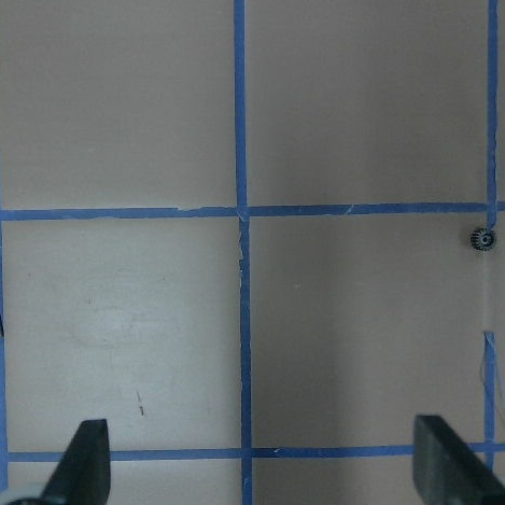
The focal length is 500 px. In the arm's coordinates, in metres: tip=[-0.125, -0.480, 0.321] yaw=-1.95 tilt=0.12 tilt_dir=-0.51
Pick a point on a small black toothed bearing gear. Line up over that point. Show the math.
Small black toothed bearing gear: at (482, 238)
Spot straight below the gripper: (229, 309)
Error right in the picture ≈ 0.244 m
Error up in the picture ≈ 0.065 m
Picture right, in the arm's axes = (cos(yaw), sin(yaw)) = (cos(-1.95), sin(-1.95)) = (-0.370, -0.929)
Picture up, in the arm's axes = (-sin(yaw), cos(yaw)) = (0.929, -0.370)
Move = error right · picture right + error up · picture up = 0.244 · (-0.370, -0.929) + 0.065 · (0.929, -0.370) = (-0.030, -0.251) m
Goal = tip + move = (-0.125, -0.480) + (-0.030, -0.251) = (-0.155, -0.731) m
Distance to move = √((-0.030)² + (-0.251)²) = 0.253 m
Already lined up (within 0.02 m)? 0.253 ≥ 0.02, so no
